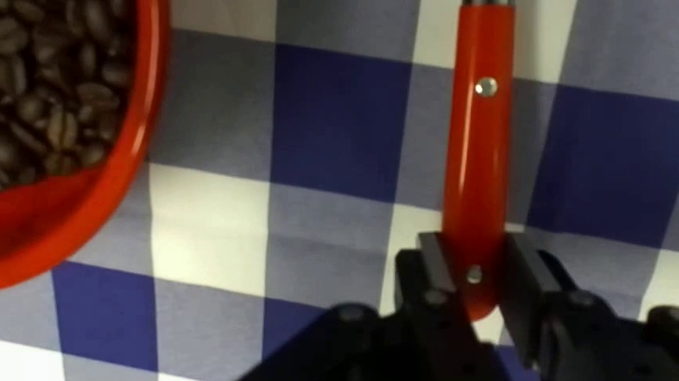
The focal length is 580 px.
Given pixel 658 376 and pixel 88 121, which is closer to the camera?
pixel 658 376

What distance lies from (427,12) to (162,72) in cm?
7.5

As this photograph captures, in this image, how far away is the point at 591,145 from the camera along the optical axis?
16.4 cm

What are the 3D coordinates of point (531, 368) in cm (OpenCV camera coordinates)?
(4.5, 4.2, 13.3)

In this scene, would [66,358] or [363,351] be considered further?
[66,358]

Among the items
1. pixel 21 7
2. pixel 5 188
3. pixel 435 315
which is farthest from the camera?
pixel 5 188

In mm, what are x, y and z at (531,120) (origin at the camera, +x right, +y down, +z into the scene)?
(55, -20, 165)

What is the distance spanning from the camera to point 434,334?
0.111 m

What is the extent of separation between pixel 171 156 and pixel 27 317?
9.7 centimetres

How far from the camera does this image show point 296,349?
108 millimetres

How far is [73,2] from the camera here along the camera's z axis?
0.476 ft

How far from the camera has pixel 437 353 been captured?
10.3 cm

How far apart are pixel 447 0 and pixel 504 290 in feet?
0.264

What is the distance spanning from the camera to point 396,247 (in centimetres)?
18.7

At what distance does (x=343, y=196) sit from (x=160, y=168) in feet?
0.201

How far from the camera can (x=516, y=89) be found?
0.533 ft

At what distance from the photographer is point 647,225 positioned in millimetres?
169

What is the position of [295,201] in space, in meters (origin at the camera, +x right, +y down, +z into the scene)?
(-0.014, 0.004, 0.188)

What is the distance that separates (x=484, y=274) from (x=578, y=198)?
38mm

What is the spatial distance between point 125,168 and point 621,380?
108 millimetres

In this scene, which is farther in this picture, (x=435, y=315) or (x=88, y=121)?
(x=88, y=121)

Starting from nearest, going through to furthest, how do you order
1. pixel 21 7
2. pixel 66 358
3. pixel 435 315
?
1. pixel 435 315
2. pixel 21 7
3. pixel 66 358

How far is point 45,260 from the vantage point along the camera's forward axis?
0.144 meters
